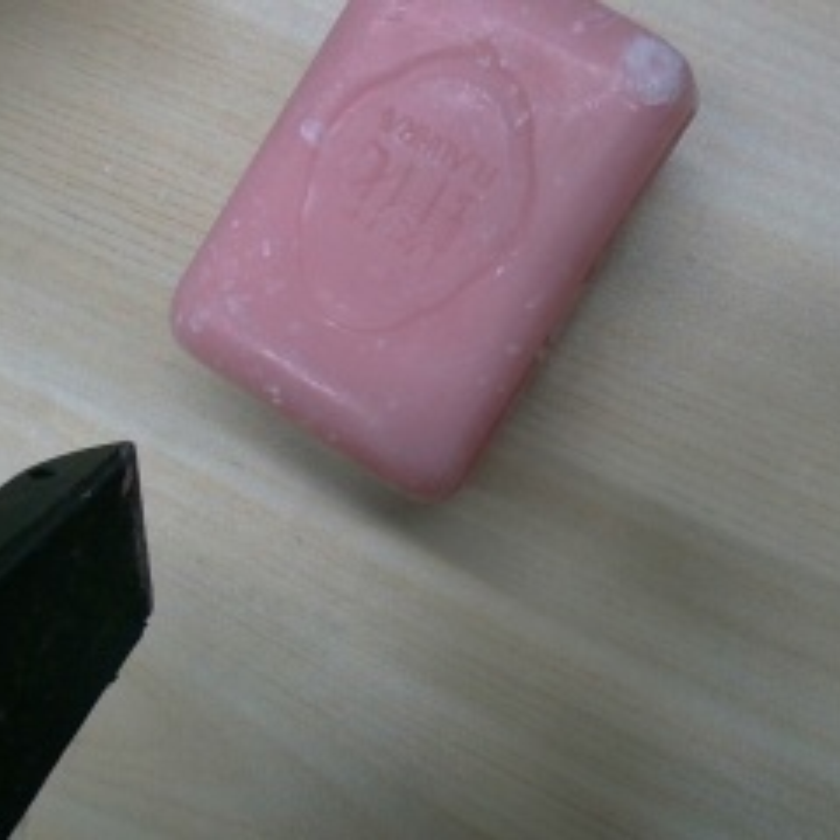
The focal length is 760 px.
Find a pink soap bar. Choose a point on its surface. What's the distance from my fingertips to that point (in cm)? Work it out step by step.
Where the fingertips would meet: at (506, 463), depth ≈ 11.2 cm
Pink soap bar: at (488, 117), depth ≈ 10.8 cm
Ahead = object depth - fingertip depth = 10.8 - 11.2 = -0.4 cm
Right of the fingertips ≈ -0.3 cm
Down from the fingertips ≈ -4.9 cm
Straight-line distance = √(ahead² + right² + down²) = √((-0.4)² + (-0.3)² + (-4.9)²) = 4.9 cm
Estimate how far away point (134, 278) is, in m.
0.145
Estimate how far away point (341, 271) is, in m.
0.110
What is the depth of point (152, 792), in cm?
14.4
